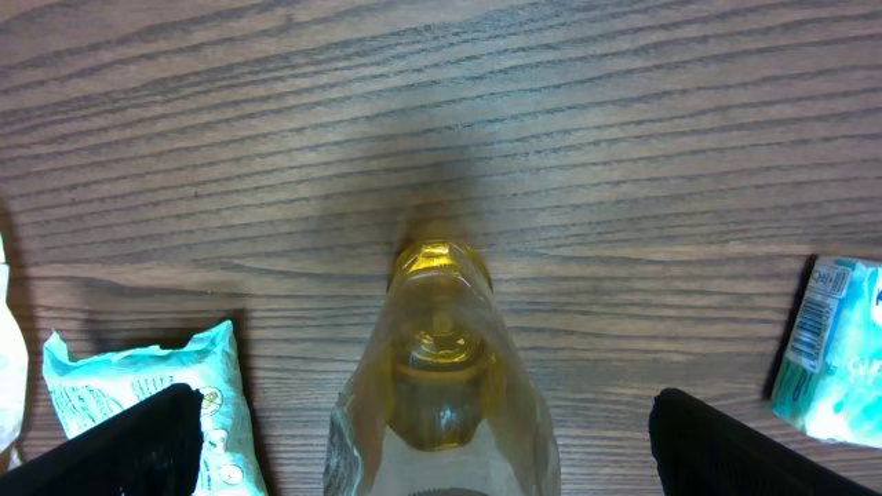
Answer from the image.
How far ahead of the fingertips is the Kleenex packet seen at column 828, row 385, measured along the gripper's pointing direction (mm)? 71 mm
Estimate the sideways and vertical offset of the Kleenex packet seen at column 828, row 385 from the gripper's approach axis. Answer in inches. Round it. right 6 in, down 2 in
